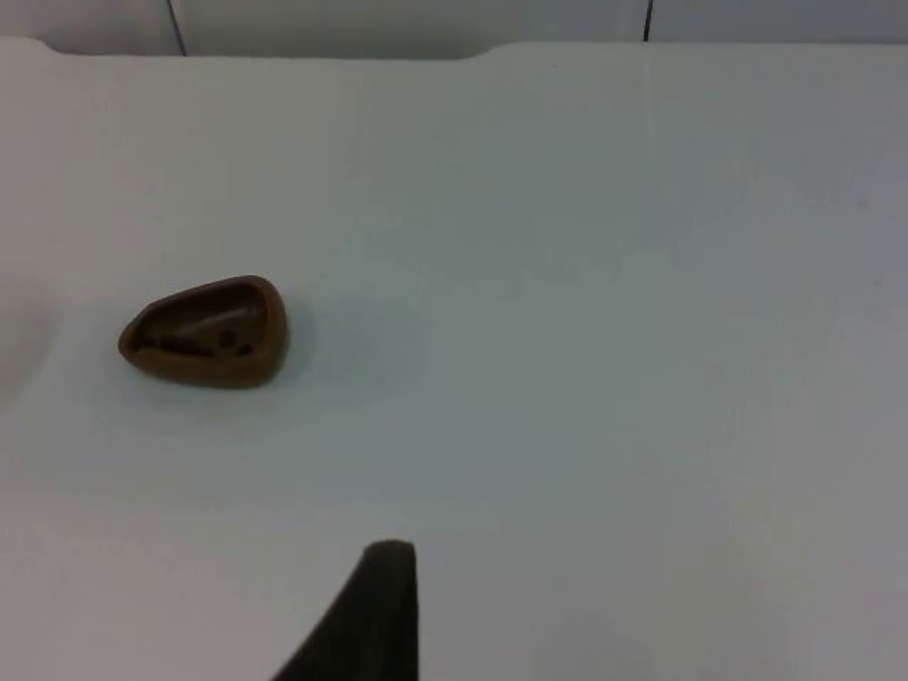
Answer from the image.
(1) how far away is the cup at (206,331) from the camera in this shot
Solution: The depth is 51 cm.
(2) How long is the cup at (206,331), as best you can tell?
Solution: 10 cm end to end.
